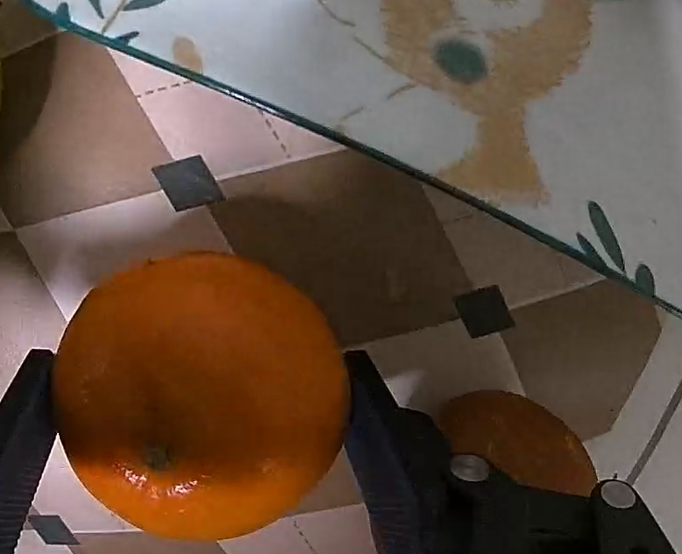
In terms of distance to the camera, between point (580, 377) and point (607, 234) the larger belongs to point (580, 377).
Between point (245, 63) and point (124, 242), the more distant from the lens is point (124, 242).
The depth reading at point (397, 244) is 13.5 centimeters.
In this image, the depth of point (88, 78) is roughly 12.1 centimeters.
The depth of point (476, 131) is 11.6 centimeters.
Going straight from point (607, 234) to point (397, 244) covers 5.3 centimeters.
